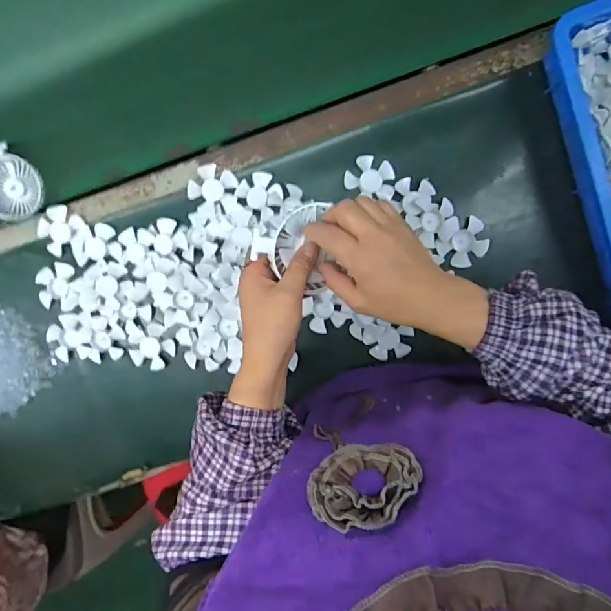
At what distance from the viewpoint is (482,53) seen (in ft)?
2.011

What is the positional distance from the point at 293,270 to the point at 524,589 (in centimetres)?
28.4

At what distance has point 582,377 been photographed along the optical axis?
13.89 inches

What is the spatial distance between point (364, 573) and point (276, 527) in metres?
0.068

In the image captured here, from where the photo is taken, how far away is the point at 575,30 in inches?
20.96

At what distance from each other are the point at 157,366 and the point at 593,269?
25.95 inches

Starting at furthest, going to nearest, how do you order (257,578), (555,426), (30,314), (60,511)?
(60,511), (30,314), (555,426), (257,578)

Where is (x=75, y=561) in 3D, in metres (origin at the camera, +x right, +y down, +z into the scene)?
(-0.561, 0.626, 1.047)

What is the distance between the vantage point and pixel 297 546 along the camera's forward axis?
0.268 metres

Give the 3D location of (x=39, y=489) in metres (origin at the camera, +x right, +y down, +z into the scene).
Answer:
(-0.456, 0.315, 0.736)

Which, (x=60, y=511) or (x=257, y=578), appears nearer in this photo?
(x=257, y=578)

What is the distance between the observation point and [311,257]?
41.5cm

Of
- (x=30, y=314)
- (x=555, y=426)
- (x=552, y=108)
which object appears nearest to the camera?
(x=555, y=426)

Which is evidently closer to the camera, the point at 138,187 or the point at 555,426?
the point at 555,426

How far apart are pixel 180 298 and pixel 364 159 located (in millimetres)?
346

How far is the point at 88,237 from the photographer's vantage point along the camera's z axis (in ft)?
2.204

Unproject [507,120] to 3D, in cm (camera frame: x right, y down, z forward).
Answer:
(29.0, -26.5, 61.5)

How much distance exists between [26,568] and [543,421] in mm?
996

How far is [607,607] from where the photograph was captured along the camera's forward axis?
0.186 m

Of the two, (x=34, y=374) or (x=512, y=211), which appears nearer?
(x=512, y=211)

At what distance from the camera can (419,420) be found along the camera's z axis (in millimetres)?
361

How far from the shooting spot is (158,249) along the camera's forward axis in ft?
2.163

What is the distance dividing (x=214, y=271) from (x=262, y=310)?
0.900 feet
